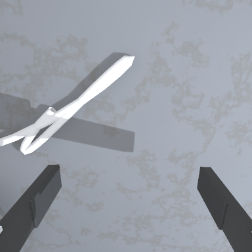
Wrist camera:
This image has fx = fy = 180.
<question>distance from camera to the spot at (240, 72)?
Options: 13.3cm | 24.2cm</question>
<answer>13.3cm</answer>
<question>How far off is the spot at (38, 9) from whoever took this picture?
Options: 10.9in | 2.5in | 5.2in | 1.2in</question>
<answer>5.2in</answer>
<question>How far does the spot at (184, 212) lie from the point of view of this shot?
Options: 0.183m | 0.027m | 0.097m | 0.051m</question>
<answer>0.183m</answer>
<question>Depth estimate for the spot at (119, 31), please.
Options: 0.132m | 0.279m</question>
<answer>0.132m</answer>
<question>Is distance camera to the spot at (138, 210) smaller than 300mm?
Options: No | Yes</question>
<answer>Yes</answer>
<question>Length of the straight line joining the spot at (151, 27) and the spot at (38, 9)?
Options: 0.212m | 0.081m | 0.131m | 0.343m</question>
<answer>0.081m</answer>
